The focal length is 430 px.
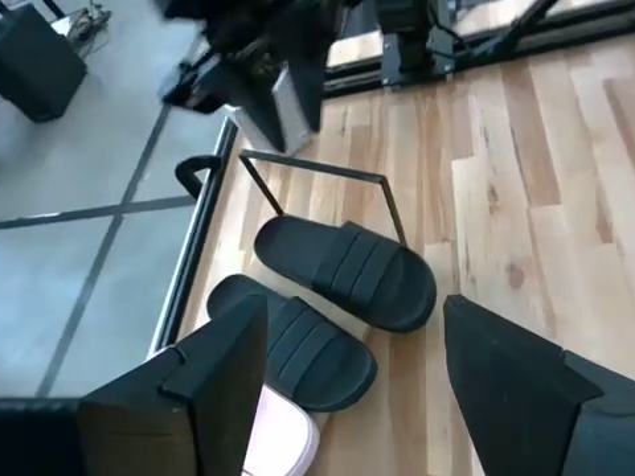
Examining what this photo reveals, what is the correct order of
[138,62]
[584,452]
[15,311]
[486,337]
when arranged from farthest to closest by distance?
[138,62]
[15,311]
[486,337]
[584,452]

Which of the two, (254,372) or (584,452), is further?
(254,372)

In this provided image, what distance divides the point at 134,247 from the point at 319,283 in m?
1.90

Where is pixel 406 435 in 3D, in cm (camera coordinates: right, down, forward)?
(10.0, 22.1, 47.4)

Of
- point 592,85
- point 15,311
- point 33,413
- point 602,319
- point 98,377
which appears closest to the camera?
point 33,413

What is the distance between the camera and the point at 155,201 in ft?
7.57

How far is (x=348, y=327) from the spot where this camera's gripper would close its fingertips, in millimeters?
419

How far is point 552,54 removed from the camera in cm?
70.2

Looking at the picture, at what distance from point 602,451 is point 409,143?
0.69 metres

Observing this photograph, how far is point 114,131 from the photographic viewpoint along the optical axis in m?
2.86

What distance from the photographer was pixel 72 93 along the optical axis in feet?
10.92

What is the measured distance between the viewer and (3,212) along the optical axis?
9.080 ft

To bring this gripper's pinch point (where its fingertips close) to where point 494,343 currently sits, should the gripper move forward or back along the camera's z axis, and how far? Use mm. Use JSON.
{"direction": "back", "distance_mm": 31}

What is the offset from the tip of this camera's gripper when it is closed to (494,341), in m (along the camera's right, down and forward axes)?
(0.021, -0.001, -0.031)

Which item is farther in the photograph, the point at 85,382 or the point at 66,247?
the point at 66,247

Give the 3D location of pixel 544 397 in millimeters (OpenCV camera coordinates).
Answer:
(34, 24, 64)

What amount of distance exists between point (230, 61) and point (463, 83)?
1.797 feet

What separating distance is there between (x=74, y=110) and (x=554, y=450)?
3794 mm

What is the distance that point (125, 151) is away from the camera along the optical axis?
2.68m

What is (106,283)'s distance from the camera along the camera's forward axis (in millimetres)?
2087

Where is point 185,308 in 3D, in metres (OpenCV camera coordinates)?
(-0.205, 0.110, 0.668)

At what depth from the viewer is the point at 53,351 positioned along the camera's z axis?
196.0cm

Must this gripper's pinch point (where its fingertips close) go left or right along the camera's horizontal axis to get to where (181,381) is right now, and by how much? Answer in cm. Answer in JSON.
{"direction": "left", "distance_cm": 3.1}

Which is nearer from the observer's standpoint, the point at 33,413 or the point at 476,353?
the point at 33,413

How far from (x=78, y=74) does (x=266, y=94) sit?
379.8 centimetres

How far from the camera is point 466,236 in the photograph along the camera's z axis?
57.8cm

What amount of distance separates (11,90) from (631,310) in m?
3.74
